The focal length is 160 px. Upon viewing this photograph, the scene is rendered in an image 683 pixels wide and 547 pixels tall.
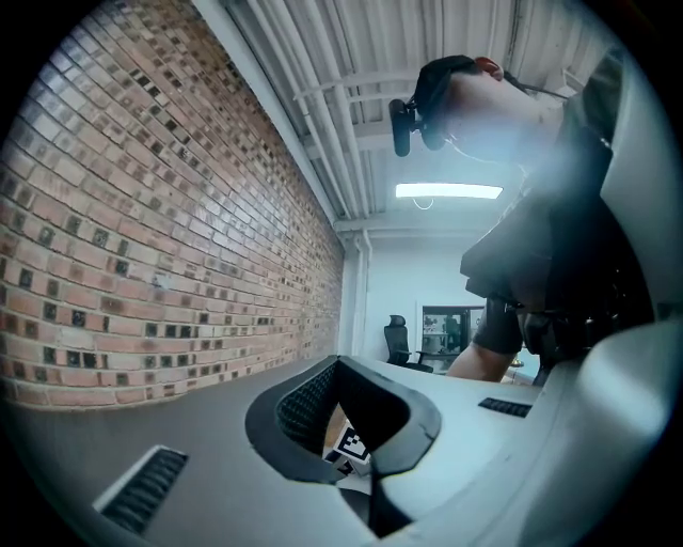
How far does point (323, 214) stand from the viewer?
200.7 cm

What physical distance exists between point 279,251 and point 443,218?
245.2cm

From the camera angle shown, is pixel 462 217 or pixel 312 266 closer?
pixel 312 266

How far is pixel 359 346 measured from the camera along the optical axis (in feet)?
8.028

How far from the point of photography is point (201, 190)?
52.9 cm

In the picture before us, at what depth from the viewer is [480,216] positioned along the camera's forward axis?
2.123m

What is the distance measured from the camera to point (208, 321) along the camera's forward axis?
0.589m

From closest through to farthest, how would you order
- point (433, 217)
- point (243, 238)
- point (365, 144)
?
point (243, 238) → point (365, 144) → point (433, 217)

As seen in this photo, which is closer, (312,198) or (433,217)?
(312,198)

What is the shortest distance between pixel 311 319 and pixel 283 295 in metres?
0.584

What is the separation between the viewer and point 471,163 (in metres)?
1.427

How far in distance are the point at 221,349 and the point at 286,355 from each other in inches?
25.33

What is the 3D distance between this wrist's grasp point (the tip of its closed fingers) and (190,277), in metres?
0.740

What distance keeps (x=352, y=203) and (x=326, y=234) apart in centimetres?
55.3

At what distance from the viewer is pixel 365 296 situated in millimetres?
2652

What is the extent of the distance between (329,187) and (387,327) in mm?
2269

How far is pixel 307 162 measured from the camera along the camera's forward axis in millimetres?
1469

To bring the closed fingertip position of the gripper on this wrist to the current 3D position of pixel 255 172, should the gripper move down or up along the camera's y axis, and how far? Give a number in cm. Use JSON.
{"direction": "up", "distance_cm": 65.3}

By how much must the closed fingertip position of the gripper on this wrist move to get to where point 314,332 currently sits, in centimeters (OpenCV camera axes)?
(-30.1, 65.4, 161.2)

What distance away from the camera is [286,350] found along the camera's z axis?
118.2 cm

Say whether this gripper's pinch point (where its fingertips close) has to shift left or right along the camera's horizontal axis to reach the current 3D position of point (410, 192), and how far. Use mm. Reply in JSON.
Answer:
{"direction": "right", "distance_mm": 721}

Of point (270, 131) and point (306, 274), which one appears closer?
point (270, 131)

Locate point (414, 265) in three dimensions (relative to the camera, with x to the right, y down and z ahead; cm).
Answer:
(136.5, -7.8, 280.9)

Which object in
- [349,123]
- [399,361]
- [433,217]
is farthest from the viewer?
[433,217]

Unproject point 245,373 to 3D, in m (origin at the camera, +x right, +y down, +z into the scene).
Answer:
(-0.547, 0.601, 0.760)

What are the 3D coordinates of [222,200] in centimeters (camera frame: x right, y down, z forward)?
(-57.5, -33.9, 64.7)

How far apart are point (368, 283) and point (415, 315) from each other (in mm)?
1011
